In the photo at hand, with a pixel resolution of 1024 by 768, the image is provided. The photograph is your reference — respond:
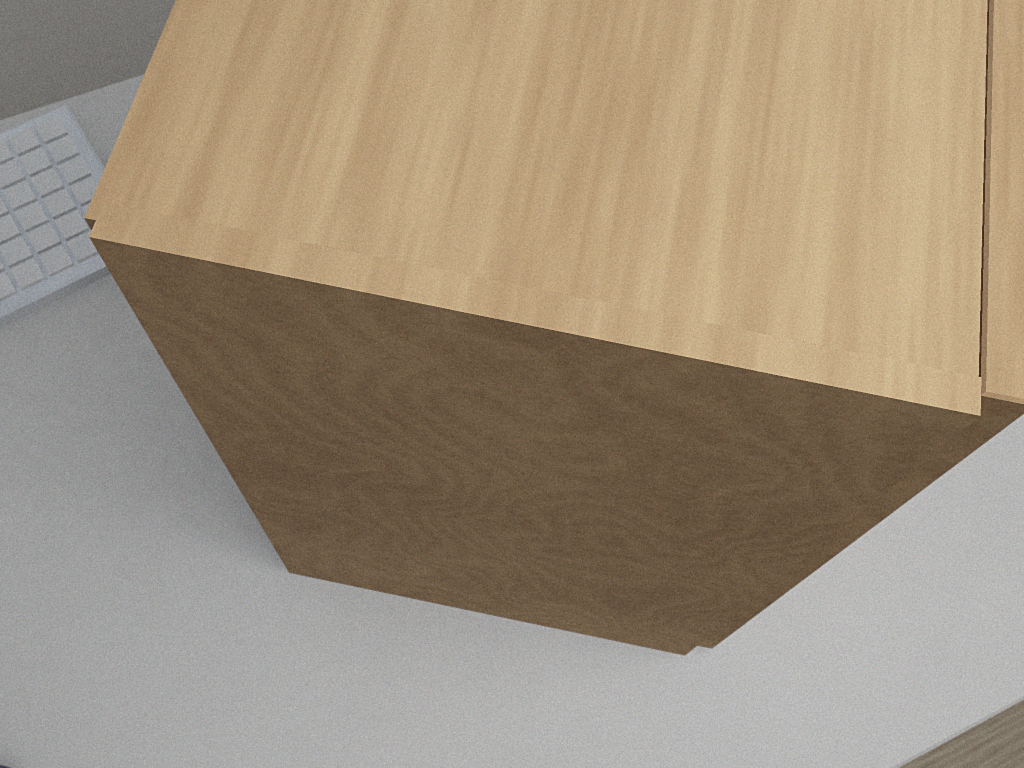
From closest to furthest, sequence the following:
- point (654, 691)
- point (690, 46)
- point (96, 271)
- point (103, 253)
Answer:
1. point (103, 253)
2. point (690, 46)
3. point (654, 691)
4. point (96, 271)

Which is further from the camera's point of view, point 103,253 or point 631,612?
point 631,612

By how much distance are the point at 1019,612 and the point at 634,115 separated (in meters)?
0.480

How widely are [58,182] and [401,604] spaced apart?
1.179ft

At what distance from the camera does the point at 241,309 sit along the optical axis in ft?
0.998

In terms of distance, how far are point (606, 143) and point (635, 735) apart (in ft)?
1.322

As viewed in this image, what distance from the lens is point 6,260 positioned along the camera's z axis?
680mm

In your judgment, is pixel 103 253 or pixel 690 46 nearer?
pixel 103 253

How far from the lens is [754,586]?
18.11 inches

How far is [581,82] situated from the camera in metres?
0.310

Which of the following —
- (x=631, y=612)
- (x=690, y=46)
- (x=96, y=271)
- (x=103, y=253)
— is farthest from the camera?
(x=96, y=271)

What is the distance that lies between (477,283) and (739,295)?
0.070 m

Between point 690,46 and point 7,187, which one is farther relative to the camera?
point 7,187

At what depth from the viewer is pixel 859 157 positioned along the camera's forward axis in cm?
30.5

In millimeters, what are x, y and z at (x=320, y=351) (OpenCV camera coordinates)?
(-57, -10, 320)

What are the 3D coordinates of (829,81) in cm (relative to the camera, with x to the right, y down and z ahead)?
(9.3, -8.9, 31.5)

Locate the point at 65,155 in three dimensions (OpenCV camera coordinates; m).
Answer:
(-0.297, -0.152, 0.713)

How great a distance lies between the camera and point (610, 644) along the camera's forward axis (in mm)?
622

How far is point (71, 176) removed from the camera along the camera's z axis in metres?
0.707

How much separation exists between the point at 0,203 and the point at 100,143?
81 millimetres

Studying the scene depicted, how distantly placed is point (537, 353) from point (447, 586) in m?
0.312

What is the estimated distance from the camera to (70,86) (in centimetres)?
88.3

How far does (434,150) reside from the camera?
298 millimetres
